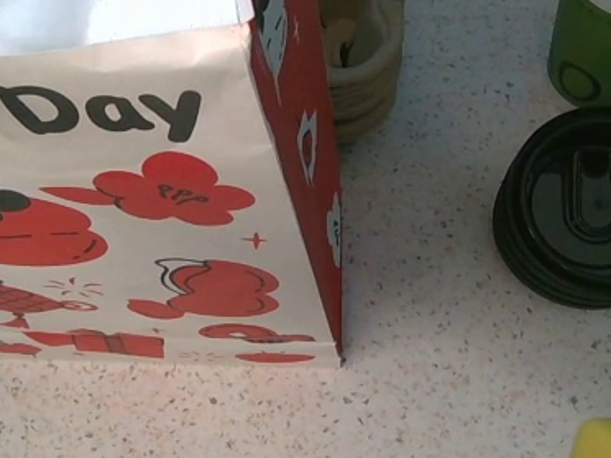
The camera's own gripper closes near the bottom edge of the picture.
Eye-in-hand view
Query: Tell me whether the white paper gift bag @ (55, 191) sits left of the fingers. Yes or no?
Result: Yes.
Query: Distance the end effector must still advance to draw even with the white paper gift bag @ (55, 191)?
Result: 8.5 cm along the approach axis.
